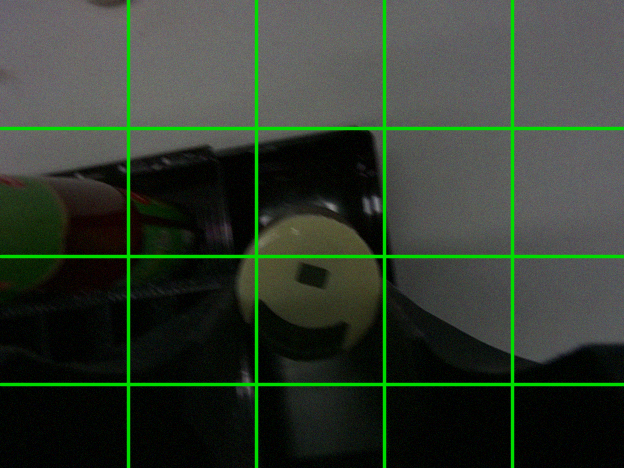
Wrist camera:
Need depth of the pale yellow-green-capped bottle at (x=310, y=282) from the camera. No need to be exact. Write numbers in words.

five inches

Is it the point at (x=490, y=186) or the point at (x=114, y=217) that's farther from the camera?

the point at (x=490, y=186)

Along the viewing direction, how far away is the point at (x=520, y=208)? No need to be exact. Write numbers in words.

ten inches

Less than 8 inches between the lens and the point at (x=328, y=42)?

no

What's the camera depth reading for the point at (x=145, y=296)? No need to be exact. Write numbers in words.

nine inches

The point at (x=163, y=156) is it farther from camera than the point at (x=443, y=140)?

no

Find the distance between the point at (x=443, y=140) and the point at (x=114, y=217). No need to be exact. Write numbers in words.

eight inches

